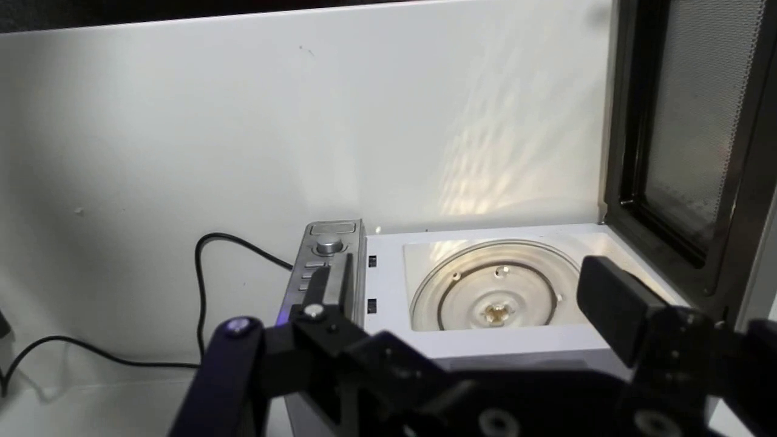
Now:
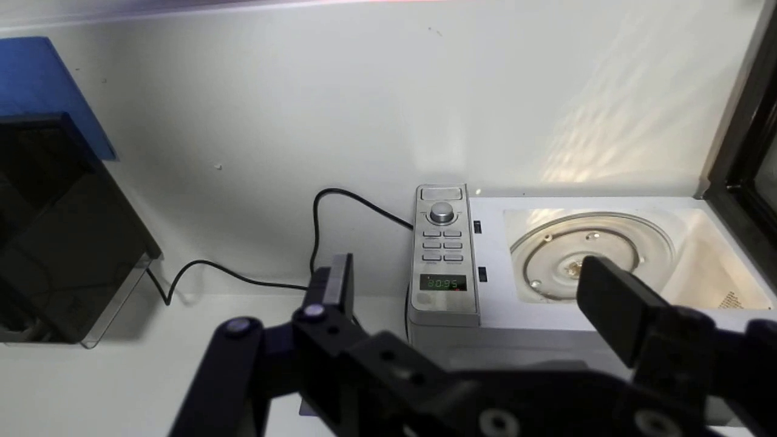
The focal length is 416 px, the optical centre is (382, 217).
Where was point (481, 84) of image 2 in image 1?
[362, 106]
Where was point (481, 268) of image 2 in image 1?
[370, 300]
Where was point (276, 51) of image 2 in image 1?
[140, 73]
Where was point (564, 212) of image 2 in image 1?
[467, 243]
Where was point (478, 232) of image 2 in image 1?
[373, 266]
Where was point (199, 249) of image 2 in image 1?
[56, 320]
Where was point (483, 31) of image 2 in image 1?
[356, 50]
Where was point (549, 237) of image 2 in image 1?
[457, 275]
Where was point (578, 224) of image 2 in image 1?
[484, 257]
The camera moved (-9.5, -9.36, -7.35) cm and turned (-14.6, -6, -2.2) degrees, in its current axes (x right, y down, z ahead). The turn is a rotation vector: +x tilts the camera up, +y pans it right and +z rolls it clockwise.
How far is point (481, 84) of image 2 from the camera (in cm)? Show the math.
Same point in image 1: (362, 106)
Lens distortion: small
Without the rotation = (362, 106) rotated by (14.6, 6, 2.2) degrees = (413, -19)
Disparity in y = -19 - 84 = -103 px
Pixels from centre = -19 - 217 = -236 px
Depth = (focal length * move down - pixels from centre * move ahead) / disparity = (416 * (-9.36) - (-236) * (-7.35)) / (-103) = (-3893.76 - 1734.6) / (-103) = -5628.36 / (-103) = 54.6 cm
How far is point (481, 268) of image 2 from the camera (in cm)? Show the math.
Same point in image 1: (370, 300)
Lens distortion: small
Without the rotation = (370, 300) rotated by (14.6, 6, 2.2) degrees = (413, 193)
Disparity in y = 193 - 268 = -75 px
Pixels from centre = 193 - 217 = -24 px
Depth = (focal length * move down - pixels from centre * move ahead) / disparity = (416 * (-9.36) - (-24) * (-7.35)) / (-75) = (-3893.76 - 176.4) / (-75) = -4070.16 / (-75) = 54.3 cm
